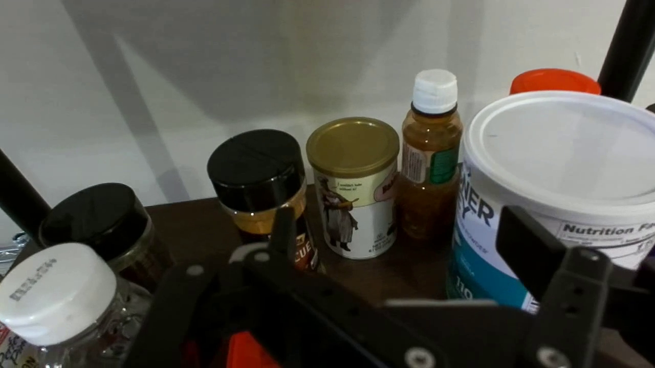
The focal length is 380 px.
### Where in the image do you see a wall, and how far from the camera (in centimeters)? If it isn't there, say 'n/a'.
<256, 61>, 42.9 cm

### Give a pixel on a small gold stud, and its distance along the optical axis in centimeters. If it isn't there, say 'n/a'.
n/a

### Do you have the amber bottle in sight? Return a boolean.
true

### Say whether the spot at pixel <237, 123> is located less than 100 cm from the camera that shot this. Return a boolean.
true

### Locate a wide white canister and estimate the distance from the camera (centimeters). If it isn't there, say 'n/a'.
<563, 168>, 18.0 cm

### What's the depth to the spot at pixel <627, 163>?
17.7 cm

